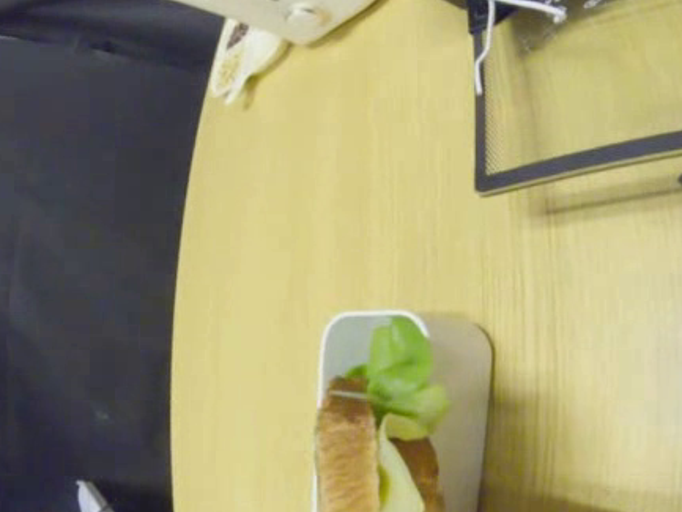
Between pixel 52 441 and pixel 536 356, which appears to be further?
pixel 52 441

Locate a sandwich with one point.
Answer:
(374,509)

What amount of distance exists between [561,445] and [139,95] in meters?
0.91

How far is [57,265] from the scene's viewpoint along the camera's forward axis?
2.657 ft

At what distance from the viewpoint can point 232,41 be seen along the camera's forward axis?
542mm

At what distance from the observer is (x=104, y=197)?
2.751ft

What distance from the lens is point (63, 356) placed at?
0.83 metres

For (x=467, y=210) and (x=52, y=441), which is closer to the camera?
(x=467, y=210)

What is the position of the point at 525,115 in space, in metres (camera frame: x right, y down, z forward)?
(0.087, -0.082, 0.229)

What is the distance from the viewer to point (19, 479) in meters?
0.77

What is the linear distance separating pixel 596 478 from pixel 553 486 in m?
0.02

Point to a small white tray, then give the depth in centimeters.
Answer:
[463, 400], 19.2 centimeters

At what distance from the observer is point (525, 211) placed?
22.2 centimetres

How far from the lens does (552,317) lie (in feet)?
0.65

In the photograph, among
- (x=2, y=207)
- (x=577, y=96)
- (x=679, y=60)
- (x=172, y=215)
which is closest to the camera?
(x=679, y=60)

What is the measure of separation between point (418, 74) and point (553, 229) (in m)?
0.15

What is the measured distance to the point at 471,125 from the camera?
10.08 inches

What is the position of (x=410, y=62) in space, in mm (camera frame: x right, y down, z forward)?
(41, -147, 306)

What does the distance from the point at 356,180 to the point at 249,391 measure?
194 millimetres
